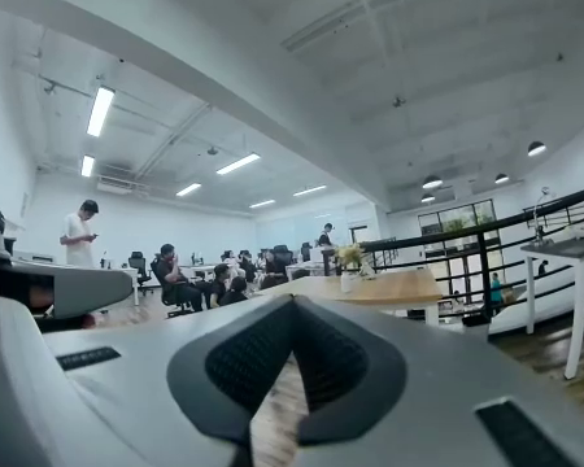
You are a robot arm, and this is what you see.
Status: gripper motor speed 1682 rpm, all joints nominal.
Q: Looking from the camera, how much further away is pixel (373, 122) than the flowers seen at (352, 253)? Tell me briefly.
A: Looks like 8.0 feet.
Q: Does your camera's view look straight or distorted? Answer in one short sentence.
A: The view looks distorted, with the curved bending of a wide-angle lens.
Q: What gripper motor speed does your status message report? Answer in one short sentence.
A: The reported gripper motor speed is 1682 rpm.
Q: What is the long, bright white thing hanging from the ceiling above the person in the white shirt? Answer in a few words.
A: A fluorescent-style ceiling light
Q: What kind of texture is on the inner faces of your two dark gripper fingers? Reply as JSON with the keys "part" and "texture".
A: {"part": "inner faces of gripper fingers", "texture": "bumpy grid-like pattern"}
